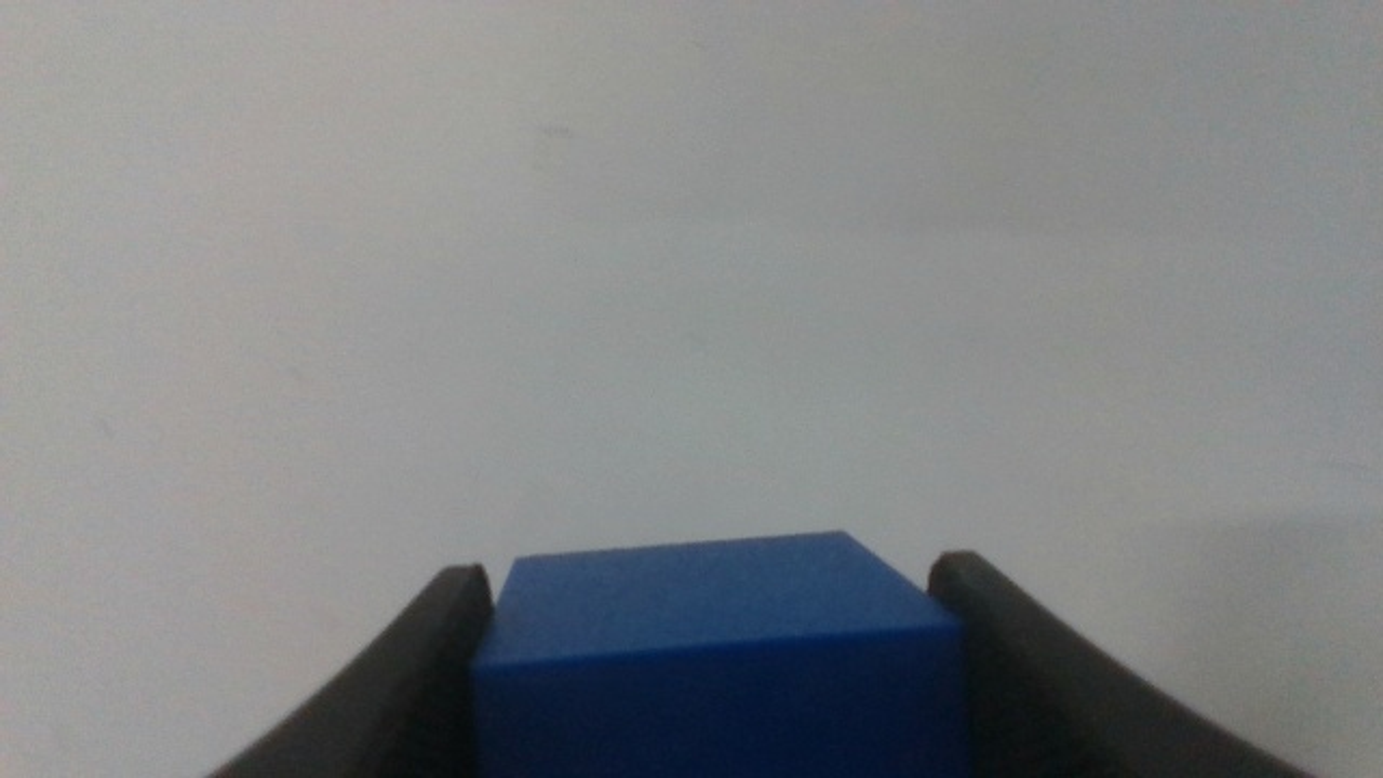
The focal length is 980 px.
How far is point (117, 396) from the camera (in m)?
0.28
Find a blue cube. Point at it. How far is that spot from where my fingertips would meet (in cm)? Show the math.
Where the fingertips would meet: pixel (732, 629), depth ≈ 11.9 cm
Blue cube: pixel (727, 658), depth ≈ 10.8 cm
Forward = object depth − fingertip depth = 10.8 − 11.9 = -1.1 cm
Right of the fingertips ≈ -0.1 cm
Down from the fingertips ≈ 0.1 cm
Straight-line distance = √(forward² + right² + down²) = √((-1.1)² + (-0.1)² + 0.1²) = 1.1 cm
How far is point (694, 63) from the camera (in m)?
0.31
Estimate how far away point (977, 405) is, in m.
0.30
